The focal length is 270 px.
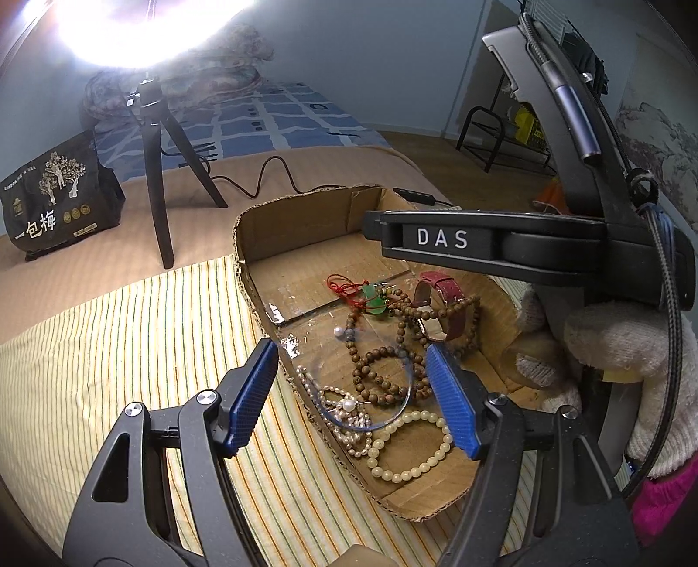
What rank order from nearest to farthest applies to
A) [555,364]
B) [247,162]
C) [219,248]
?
[555,364], [219,248], [247,162]

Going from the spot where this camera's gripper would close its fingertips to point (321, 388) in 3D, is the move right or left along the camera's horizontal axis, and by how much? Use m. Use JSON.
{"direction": "left", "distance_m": 0.021}

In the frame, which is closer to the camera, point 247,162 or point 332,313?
point 332,313

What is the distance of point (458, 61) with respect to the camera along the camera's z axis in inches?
51.77

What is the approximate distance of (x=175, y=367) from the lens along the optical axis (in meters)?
0.177

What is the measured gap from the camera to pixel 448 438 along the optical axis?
0.540 ft

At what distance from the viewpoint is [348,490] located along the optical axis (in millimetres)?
143

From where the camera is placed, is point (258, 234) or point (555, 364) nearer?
point (555, 364)

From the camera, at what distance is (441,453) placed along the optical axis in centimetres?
15.6

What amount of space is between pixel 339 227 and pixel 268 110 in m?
0.650

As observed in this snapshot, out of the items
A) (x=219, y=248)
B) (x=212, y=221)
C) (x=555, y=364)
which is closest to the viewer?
(x=555, y=364)

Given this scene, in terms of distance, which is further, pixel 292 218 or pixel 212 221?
pixel 212 221

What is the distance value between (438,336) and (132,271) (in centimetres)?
32.6

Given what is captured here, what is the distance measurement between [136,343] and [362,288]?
0.220 m

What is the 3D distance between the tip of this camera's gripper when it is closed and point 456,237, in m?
0.076

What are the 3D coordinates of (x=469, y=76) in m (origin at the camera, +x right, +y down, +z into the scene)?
(0.874, -1.453, 1.420)

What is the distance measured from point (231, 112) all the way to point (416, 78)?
1.334 metres

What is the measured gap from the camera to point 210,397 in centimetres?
7.1

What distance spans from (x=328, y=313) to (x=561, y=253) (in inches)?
7.74

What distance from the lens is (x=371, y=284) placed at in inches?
9.77

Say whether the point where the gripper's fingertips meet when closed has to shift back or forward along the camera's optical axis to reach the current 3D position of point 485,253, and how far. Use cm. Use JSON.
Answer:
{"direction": "back", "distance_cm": 5.7}

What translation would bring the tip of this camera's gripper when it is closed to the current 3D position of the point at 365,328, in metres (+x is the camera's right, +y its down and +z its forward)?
(0.014, 0.011, 0.099)

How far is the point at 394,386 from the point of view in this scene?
18.7 centimetres

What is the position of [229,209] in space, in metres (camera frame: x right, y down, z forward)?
(-0.159, -0.088, 0.324)

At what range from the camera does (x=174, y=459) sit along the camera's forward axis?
12.8cm

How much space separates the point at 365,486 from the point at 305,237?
23.1 cm

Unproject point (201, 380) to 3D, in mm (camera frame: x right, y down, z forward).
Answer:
(-116, 82, 176)
